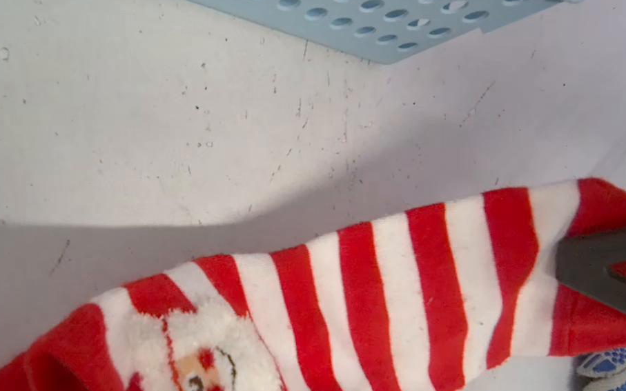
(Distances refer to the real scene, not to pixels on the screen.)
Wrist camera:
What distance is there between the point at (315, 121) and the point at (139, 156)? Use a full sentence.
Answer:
The direct distance between the point at (315, 121) and the point at (139, 156) works out to 0.095 m.
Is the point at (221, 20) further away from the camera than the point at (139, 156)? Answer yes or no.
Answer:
yes
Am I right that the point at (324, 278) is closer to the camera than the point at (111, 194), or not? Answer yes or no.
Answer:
no
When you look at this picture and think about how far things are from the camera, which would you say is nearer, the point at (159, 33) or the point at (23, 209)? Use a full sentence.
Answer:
The nearer to the camera, of the point at (159, 33) and the point at (23, 209), is the point at (23, 209).
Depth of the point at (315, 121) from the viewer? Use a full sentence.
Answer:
The distance between the lens and the point at (315, 121) is 0.236 m.
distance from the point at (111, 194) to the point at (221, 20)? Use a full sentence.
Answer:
A string stretched from the point at (111, 194) to the point at (221, 20) would measure 0.091 m.
